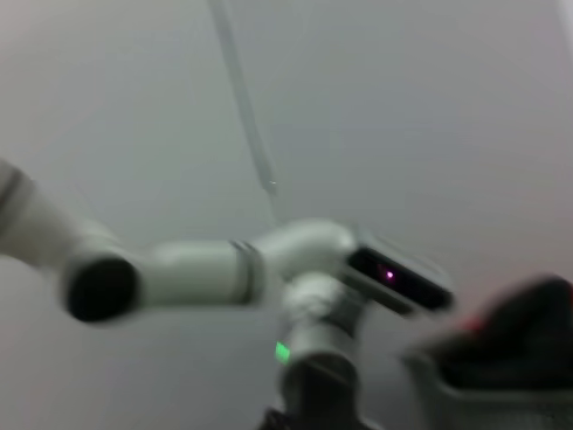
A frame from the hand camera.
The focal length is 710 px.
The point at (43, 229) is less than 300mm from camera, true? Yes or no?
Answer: No
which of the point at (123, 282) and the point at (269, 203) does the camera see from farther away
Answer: The point at (269, 203)
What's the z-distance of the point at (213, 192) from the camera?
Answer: Around 800mm
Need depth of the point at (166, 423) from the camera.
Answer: Around 762mm
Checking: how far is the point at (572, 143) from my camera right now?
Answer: Around 857mm
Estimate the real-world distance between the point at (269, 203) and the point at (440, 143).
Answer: Around 212mm
